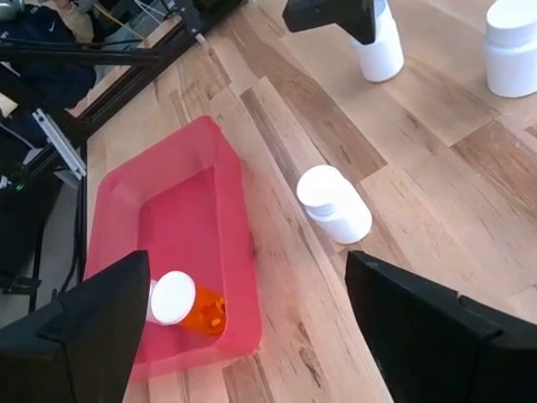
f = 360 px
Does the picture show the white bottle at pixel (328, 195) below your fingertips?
No.
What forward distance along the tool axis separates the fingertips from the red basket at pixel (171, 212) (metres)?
0.343 metres.
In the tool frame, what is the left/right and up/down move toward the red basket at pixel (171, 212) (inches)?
2.9 inches left; 4.8 inches down.
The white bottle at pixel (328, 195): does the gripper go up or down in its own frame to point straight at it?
Down.
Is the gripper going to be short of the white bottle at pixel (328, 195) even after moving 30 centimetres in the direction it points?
No.
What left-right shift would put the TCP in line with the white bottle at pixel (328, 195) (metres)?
0.069 metres right.
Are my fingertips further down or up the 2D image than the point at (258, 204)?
Down.
